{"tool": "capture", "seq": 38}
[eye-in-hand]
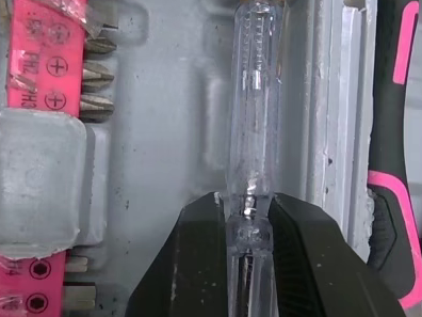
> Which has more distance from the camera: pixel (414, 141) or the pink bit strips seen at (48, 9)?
pixel (414, 141)
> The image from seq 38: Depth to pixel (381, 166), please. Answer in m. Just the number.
0.127
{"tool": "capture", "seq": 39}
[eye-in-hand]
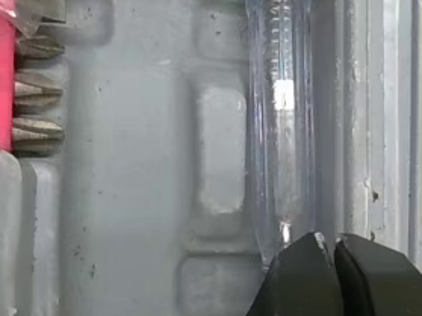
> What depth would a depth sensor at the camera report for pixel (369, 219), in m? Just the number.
0.115
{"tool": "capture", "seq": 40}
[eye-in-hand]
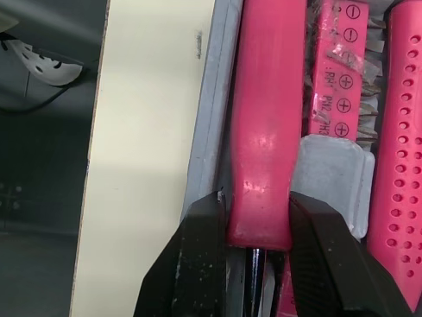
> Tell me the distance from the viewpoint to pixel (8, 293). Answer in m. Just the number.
0.215
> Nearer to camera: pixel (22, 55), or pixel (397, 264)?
pixel (397, 264)
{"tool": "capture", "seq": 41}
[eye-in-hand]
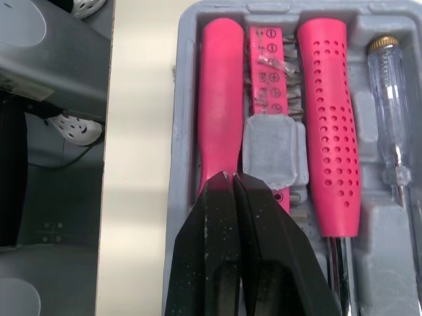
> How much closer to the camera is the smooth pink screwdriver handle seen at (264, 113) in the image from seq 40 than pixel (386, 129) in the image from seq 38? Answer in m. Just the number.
0.033
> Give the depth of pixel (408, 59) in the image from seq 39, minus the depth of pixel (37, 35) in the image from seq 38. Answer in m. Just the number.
0.026
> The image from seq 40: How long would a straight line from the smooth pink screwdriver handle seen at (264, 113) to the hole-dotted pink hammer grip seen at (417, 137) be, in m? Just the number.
0.052
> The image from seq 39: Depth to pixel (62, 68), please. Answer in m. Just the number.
0.114
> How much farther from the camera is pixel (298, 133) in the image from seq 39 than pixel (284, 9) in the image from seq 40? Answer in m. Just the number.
0.021
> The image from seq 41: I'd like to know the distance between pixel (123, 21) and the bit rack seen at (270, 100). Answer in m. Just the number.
0.097
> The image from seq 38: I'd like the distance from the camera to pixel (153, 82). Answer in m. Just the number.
0.113
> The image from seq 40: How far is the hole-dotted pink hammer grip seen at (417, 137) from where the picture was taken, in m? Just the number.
0.104
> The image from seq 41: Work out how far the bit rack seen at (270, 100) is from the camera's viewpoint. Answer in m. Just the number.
0.119
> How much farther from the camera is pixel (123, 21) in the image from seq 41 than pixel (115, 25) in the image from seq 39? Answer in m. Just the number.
0.028
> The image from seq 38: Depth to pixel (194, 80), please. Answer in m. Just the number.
0.116
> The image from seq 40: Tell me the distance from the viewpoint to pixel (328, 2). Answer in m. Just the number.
0.110
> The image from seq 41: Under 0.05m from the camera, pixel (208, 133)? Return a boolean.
False
